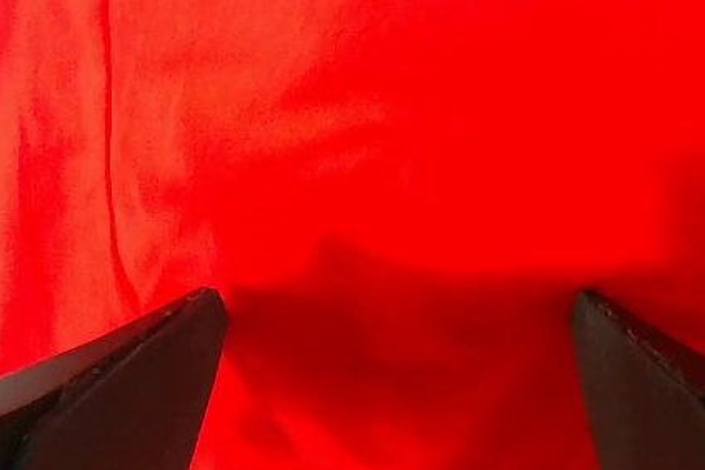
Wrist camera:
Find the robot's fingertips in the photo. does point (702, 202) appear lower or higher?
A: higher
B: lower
A
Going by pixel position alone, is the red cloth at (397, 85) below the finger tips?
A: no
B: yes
A
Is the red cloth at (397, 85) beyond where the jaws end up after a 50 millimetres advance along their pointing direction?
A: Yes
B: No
B
